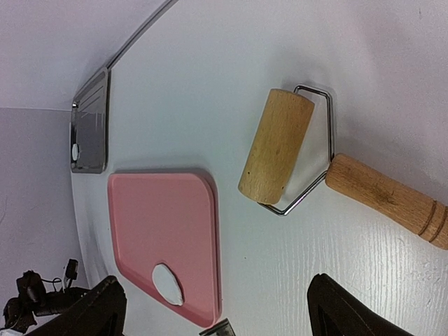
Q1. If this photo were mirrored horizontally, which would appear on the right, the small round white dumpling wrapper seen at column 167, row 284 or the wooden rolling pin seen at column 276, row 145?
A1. the small round white dumpling wrapper

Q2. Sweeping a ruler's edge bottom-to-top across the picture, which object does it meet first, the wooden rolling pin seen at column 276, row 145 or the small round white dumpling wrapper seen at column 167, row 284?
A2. the small round white dumpling wrapper

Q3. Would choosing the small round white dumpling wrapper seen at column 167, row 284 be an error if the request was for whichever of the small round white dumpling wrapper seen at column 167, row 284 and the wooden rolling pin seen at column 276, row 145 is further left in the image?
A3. no

